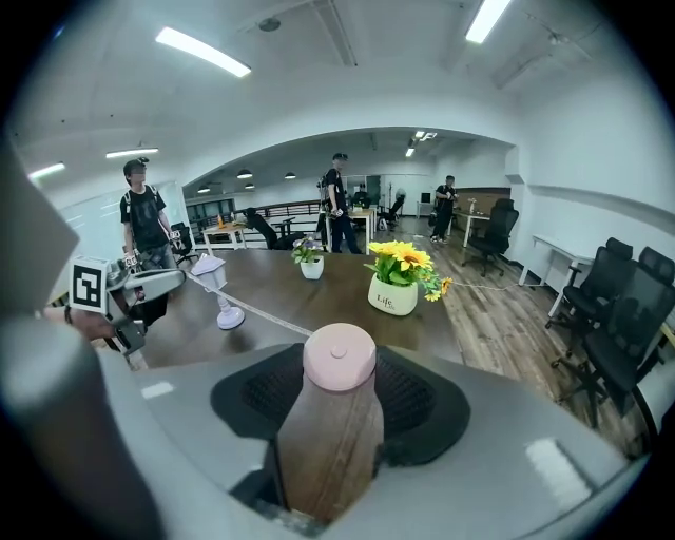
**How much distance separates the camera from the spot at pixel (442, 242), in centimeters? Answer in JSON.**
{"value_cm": 336.0}

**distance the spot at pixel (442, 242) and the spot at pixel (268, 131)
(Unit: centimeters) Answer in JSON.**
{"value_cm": 437.2}

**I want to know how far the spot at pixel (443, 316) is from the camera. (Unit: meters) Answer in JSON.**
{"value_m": 0.344}

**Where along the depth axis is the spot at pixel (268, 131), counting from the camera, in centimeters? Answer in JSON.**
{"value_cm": 227.0}

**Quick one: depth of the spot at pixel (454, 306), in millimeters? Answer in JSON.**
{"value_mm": 1411}

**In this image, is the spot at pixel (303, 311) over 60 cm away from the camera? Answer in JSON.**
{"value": false}

